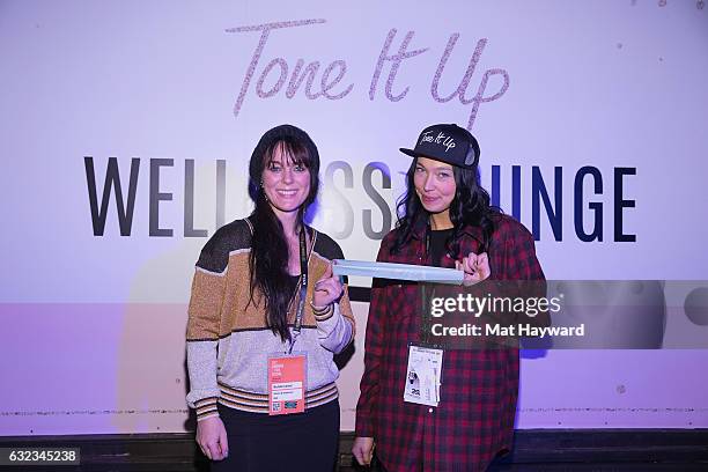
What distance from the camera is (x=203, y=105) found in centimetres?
248

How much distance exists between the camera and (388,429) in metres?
1.93

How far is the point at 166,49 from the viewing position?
247 centimetres

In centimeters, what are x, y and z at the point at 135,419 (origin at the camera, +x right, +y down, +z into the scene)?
(-89, 75, 246)

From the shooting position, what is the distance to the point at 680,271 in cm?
267

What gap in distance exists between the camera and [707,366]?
2.69 m

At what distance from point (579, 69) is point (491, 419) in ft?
5.28

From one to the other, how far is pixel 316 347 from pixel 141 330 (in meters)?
0.94

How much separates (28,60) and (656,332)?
2877 mm

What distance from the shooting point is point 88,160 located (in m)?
2.44

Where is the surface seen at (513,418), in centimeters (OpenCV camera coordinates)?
(51, 59, 195)

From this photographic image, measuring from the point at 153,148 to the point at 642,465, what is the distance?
2.54 metres

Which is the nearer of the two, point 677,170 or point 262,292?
point 262,292

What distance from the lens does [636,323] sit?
2645 millimetres

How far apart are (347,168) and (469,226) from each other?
2.51ft

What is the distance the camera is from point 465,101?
2576mm

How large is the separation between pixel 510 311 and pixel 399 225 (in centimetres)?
48

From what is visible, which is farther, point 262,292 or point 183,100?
point 183,100

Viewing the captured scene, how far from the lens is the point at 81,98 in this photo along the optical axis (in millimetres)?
2438

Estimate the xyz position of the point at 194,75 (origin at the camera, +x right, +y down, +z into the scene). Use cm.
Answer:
(-65, -66, 247)

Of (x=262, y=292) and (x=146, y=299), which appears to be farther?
(x=146, y=299)
